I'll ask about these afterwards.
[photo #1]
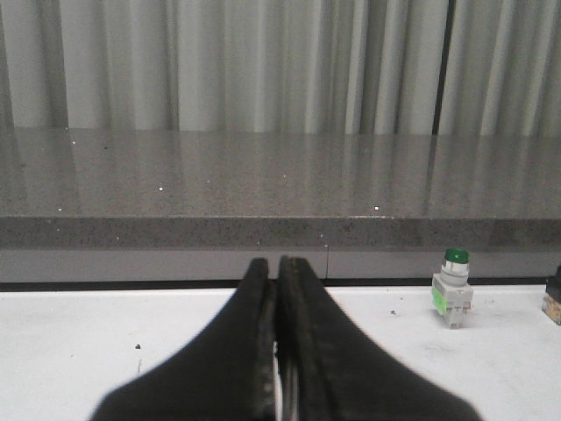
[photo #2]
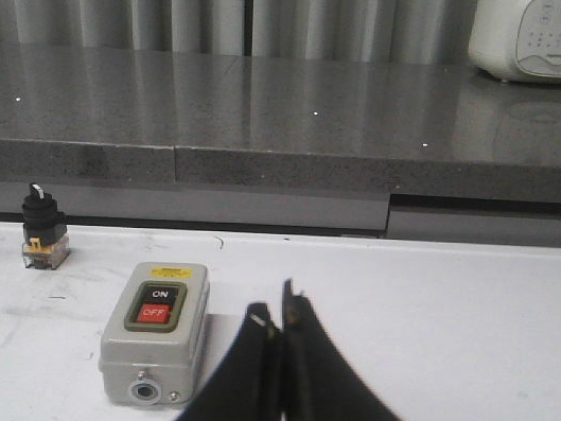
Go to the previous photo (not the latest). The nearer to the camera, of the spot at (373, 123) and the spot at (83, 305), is the spot at (83, 305).
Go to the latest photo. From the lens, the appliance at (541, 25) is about 83 centimeters away.
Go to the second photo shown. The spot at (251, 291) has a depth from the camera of 46 centimeters.
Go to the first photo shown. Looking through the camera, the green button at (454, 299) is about 46 centimeters away.
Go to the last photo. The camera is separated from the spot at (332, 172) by 52 centimeters.
